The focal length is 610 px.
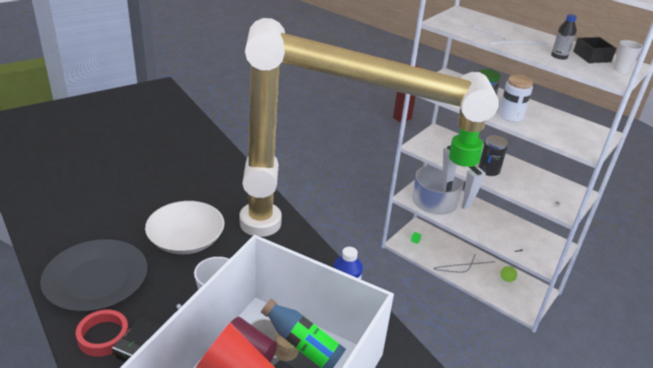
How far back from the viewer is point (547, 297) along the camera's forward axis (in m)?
2.298

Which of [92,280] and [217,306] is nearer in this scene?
[217,306]

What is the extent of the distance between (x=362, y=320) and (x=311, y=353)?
18.1cm

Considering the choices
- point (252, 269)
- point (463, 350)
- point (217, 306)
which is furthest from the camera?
point (463, 350)

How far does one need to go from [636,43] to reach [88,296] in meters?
1.720

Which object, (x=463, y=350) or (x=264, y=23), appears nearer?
(x=264, y=23)

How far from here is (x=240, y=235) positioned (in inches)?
57.77

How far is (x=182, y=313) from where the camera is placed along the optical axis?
104.8cm

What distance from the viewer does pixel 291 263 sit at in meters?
1.195

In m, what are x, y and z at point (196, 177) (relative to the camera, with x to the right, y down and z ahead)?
(-0.348, -0.017, 1.644)

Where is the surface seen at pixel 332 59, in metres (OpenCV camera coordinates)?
(0.012, -0.248, 1.226)

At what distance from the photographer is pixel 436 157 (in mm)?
2408

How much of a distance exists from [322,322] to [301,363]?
0.338 ft

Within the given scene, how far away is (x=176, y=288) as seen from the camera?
51.80 inches

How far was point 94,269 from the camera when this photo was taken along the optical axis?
1337 mm

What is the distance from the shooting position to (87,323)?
1201 mm

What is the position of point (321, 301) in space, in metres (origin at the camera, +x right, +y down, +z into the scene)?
(-0.009, 0.231, 1.208)

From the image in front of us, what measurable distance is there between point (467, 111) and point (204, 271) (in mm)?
637

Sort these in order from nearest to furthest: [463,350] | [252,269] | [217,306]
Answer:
1. [217,306]
2. [252,269]
3. [463,350]

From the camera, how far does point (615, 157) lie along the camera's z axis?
7.160ft

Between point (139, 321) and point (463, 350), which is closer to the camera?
point (139, 321)

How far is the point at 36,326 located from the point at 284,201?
1.273 m

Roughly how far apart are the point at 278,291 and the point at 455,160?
0.489 metres
